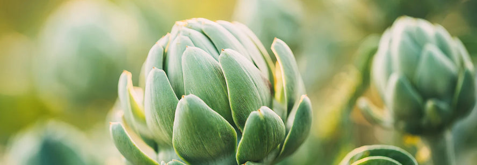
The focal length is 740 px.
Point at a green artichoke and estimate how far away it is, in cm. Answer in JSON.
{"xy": [421, 77], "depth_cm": 49.0}
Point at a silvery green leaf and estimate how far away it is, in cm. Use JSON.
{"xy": [243, 86], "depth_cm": 40.7}
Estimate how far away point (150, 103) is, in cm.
41.6
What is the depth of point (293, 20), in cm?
63.7
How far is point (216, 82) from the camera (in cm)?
41.2
